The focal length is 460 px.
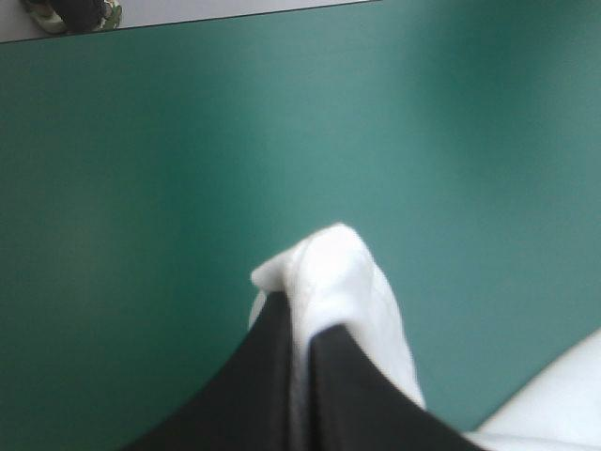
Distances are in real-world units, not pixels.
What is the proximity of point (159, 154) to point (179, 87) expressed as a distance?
0.202ft

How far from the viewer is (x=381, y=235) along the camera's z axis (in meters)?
0.29

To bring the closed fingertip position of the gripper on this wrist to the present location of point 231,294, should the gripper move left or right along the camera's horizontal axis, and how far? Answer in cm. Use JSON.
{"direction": "left", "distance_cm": 4.0}

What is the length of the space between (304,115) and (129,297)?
17.3cm

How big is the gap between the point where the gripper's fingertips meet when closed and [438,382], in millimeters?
166

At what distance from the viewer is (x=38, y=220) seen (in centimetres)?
30.1

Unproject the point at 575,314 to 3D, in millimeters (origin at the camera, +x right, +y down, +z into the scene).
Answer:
(160, 65, 270)

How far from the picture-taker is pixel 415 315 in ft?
0.89

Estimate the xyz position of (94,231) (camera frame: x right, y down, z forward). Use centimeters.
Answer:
(-12.8, 1.9, 29.7)

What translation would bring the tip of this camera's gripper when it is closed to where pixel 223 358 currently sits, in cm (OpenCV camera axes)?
(-4.2, 5.5, 13.9)

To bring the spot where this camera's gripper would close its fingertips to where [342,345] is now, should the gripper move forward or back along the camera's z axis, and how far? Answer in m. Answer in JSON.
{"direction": "back", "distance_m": 0.031}

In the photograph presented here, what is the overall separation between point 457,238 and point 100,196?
23.3 centimetres

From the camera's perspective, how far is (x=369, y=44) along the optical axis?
374 millimetres

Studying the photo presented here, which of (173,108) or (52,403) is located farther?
(173,108)

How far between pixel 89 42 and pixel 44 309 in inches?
8.61

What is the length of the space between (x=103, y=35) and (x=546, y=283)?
0.37 metres

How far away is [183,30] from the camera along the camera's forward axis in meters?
0.38

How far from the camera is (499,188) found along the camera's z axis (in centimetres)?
31.1

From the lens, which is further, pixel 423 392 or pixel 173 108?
pixel 173 108

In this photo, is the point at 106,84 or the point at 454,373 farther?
the point at 106,84

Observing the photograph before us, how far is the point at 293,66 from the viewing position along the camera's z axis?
1.193 ft

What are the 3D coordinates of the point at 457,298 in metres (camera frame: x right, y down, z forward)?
(0.095, 0.057, 0.275)

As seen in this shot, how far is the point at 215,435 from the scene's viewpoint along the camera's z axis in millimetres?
61

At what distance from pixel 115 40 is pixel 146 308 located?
227 mm

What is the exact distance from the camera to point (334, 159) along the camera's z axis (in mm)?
323
